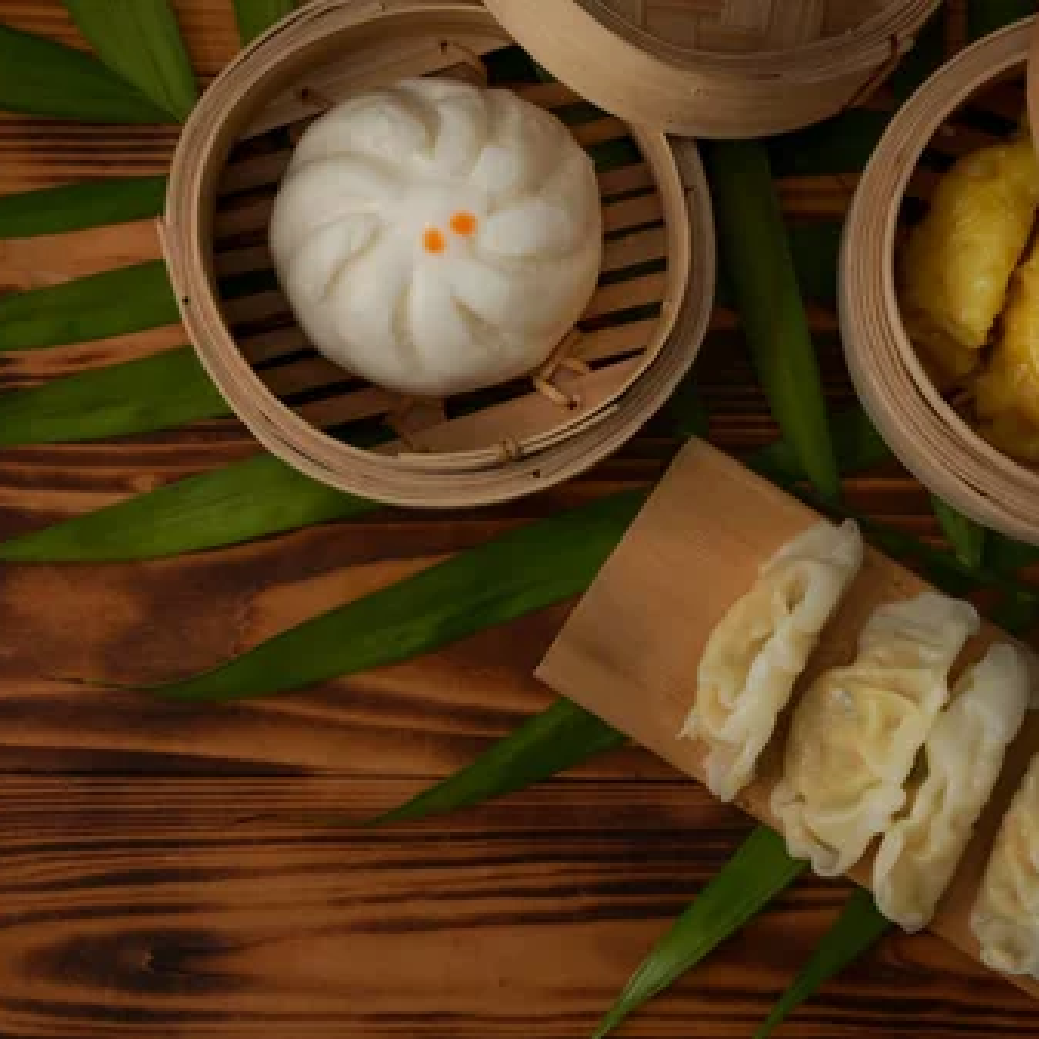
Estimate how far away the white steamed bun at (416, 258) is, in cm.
89.3
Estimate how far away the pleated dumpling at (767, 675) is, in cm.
91.0
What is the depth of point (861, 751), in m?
0.907
